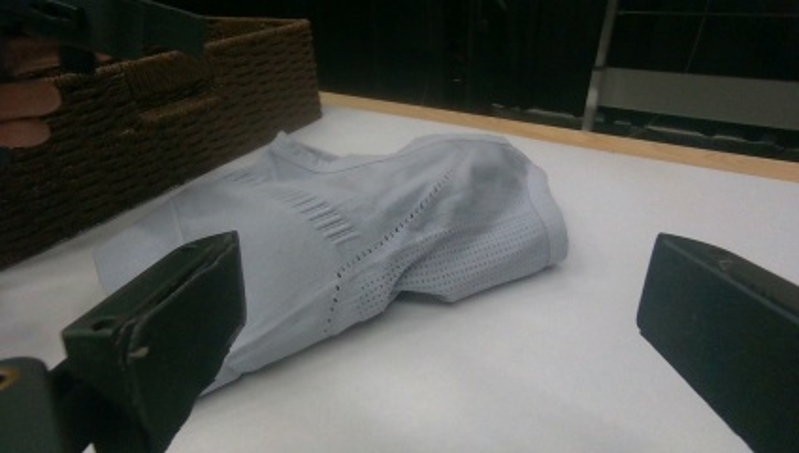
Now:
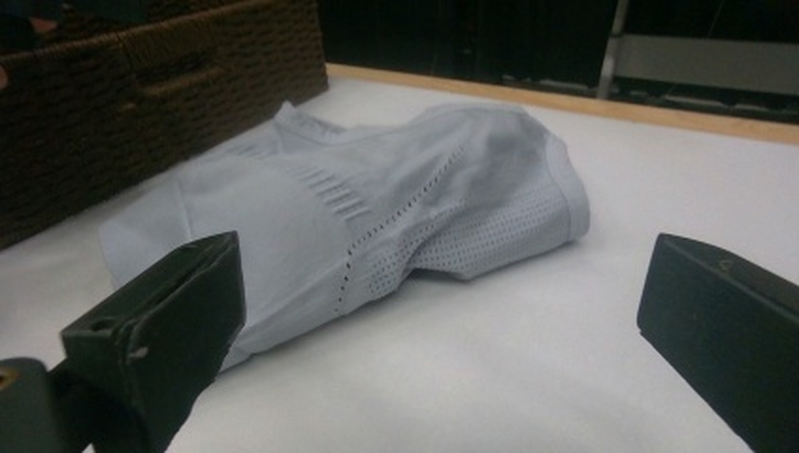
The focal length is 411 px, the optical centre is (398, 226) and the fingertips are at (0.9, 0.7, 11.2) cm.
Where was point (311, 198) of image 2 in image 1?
[303, 223]
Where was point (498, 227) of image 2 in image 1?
[481, 252]
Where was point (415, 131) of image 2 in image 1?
[403, 160]
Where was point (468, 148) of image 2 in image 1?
[453, 176]
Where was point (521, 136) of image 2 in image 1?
[503, 166]
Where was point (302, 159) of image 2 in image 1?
[295, 186]
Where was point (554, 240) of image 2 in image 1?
[535, 265]
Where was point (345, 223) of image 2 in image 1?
[335, 247]
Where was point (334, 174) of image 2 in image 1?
[325, 200]
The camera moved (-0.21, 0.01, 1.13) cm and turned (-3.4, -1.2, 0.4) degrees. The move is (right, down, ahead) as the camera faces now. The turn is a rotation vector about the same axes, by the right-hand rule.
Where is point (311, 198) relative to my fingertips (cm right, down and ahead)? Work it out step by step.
Match in image 1: (303, 223)
Lens distortion: small
Corrected for the turn = (303, 223) rotated by (3.4, 1.2, -0.4) degrees = (312, 199)
Parallax in x = 312 - 311 = 1 px, too small to triangulate
Estimated depth ≈ 20.5 cm
Right of the camera = (x - centre x) * depth / focal length = (311 - 398) * 20.5 / 411 = -4.3 cm
Down from the camera = (y - centre y) * depth / focal length = (198 - 226) * 20.5 / 411 = -1.4 cm
Offset = (right, down, depth) - fingertips = (-4.3, -1.4, 20.5) - (0.9, 0.7, 11.2) = (-5.2, -2.1, 9.3) cm
Would closing now pinch that exact spot? no
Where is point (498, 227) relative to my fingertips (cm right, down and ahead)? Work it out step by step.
Match in image 1: (481, 252)
Lens distortion: small
Corrected for the turn = (481, 252) rotated by (3.4, 1.2, -0.4) degrees = (490, 227)
Parallax in x = 490 - 498 = -8 px, too small to triangulate
Estimated depth ≈ 23.7 cm
Right of the camera = (x - centre x) * depth / focal length = (498 - 398) * 23.7 / 411 = 5.8 cm
Down from the camera = (y - centre y) * depth / focal length = (227 - 226) * 23.7 / 411 = 0.1 cm
Offset = (right, down, depth) - fingertips = (5.8, 0.1, 23.7) - (0.9, 0.7, 11.2) = (4.9, -0.6, 12.5) cm
Would closing now pinch that exact spot? no
